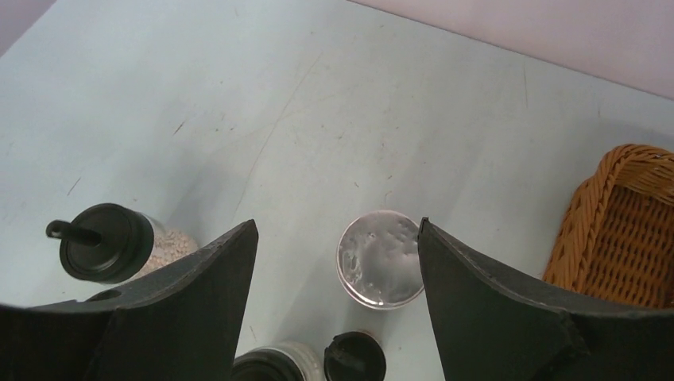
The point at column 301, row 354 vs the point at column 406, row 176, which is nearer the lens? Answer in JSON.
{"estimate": "point at column 301, row 354"}
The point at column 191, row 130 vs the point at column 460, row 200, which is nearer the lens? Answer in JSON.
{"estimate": "point at column 460, row 200"}
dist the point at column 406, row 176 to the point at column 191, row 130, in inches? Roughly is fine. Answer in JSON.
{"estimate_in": 10}
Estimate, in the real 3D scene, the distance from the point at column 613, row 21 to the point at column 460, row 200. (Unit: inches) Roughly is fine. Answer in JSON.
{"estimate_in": 9}
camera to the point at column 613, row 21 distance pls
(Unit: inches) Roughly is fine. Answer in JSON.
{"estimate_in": 14}
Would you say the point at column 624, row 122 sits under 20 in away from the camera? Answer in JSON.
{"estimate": true}
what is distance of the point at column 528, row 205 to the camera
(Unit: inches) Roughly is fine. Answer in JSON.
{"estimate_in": 14}
